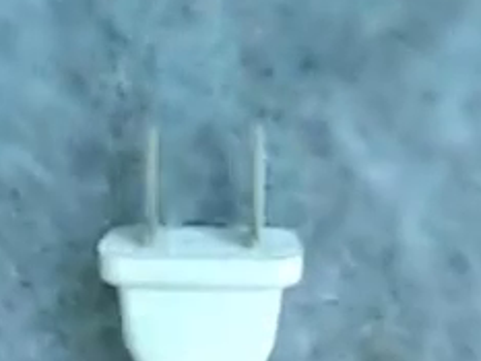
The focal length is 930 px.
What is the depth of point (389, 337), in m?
0.122
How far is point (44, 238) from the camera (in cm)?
11.6
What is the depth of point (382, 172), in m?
0.116
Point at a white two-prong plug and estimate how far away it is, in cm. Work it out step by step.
Pixel: (197, 304)
Opposite edges: (125, 341), (282, 297)
Size in pixels = sqrt((282 - 125)**2 + (341 - 297)**2) = 163 px
Physical size ~ 1.9 cm
Depth = focal length * physical size / size in pixels = 930 * 1.9 / 163 = 10.8 cm
